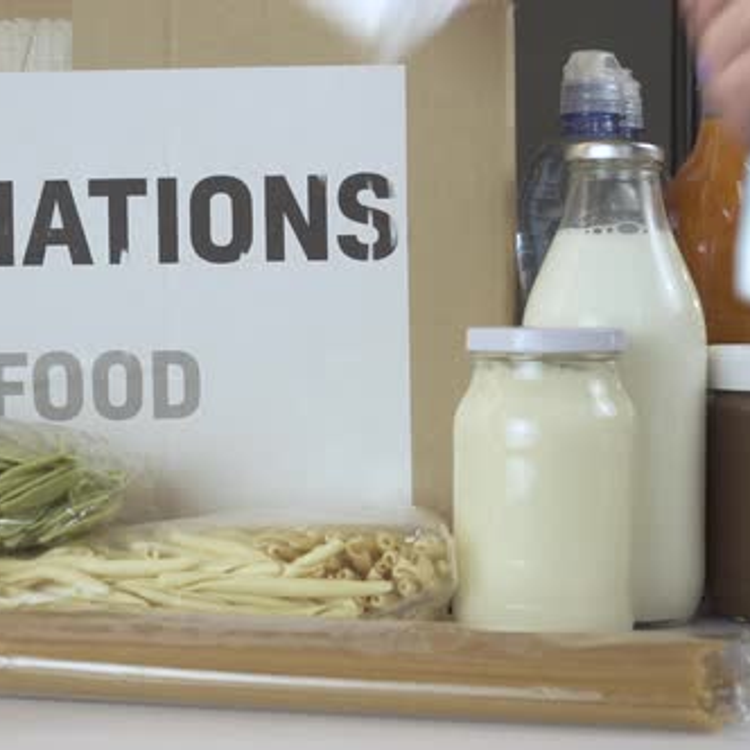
What's the minimum gripper opening that fits around the glass milk bottle at (658, 360) (mm)?
=> I'd put it at 66 mm.
Could you check which is nearer to the camera, the long pasta noodle pack at (371, 667) or the plastic bottle with blue cap at (579, 123)?
=> Pretty sure it's the long pasta noodle pack.
Please, the length of the glass milk bottle at (658, 360) (mm)?
=> around 179 mm
